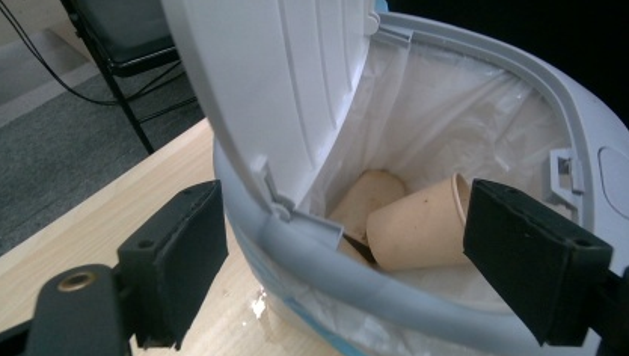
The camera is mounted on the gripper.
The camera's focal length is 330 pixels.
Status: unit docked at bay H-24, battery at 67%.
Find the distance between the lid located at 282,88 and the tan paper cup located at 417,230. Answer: 17.5 cm.
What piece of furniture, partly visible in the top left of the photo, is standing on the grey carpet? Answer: A black chair
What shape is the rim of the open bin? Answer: The rim of the bin is rounded.
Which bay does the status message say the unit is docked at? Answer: Bay H-24
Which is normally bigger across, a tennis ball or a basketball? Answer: A basketball
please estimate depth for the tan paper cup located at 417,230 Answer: 25.6 cm.
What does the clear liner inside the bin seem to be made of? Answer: Thin plastic
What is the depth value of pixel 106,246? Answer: 36.3 cm.
